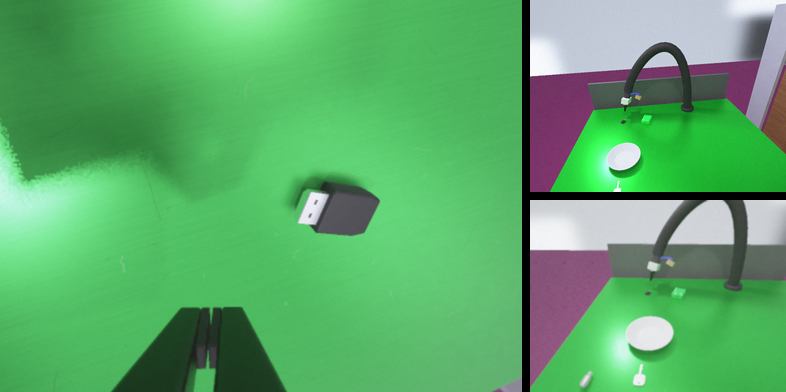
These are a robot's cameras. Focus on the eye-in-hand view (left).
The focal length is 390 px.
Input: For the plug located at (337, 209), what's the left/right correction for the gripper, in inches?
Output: Maybe 1.8 in to the right.
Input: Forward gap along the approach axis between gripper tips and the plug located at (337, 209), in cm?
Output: That'd be 4.8 cm.
